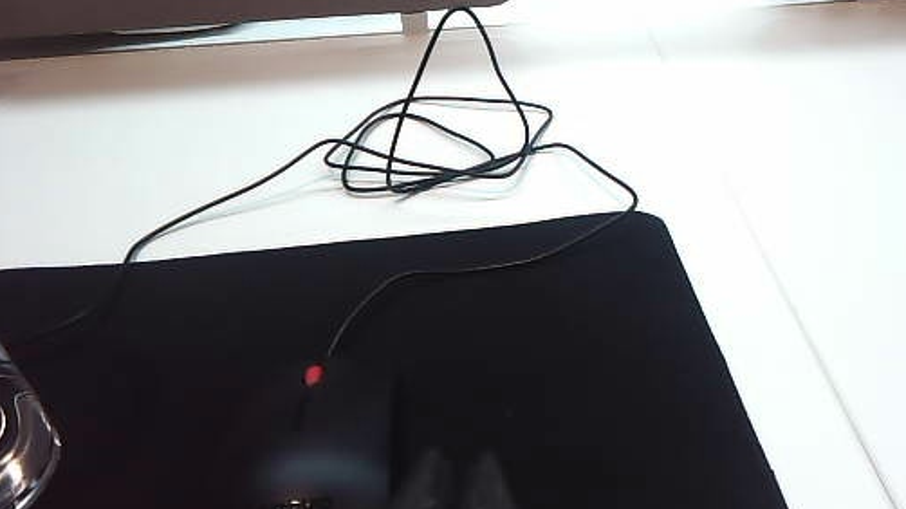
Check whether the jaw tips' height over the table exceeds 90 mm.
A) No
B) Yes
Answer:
B
